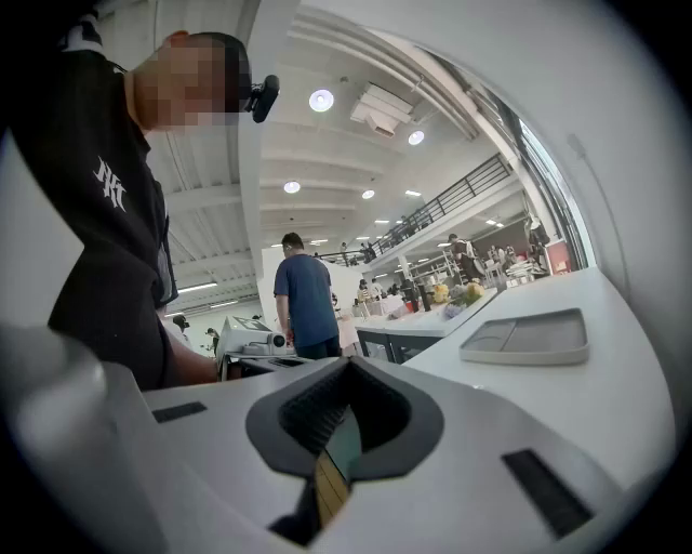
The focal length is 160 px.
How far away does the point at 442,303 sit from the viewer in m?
1.082

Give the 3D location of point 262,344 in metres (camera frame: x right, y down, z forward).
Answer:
(-0.119, 0.093, 0.198)

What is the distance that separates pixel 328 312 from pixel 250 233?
1.909 meters

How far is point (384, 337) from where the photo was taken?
962mm

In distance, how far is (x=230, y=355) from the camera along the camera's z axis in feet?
0.522

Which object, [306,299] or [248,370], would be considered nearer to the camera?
[248,370]

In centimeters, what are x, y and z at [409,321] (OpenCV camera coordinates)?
(35.6, 26.7, 91.8)

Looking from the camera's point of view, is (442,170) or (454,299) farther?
(442,170)

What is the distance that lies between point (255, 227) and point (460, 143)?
640.7 centimetres

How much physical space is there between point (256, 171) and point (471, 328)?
205.2 centimetres

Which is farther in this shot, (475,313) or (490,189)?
(490,189)

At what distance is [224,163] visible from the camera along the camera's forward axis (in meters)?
1.346

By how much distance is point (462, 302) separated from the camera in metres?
0.936

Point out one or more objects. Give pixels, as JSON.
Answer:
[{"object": "tray", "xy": [531, 334]}]

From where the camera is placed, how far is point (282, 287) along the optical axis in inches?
47.12

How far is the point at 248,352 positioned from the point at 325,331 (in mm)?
1103

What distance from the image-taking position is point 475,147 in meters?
3.506

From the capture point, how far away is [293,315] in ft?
3.944
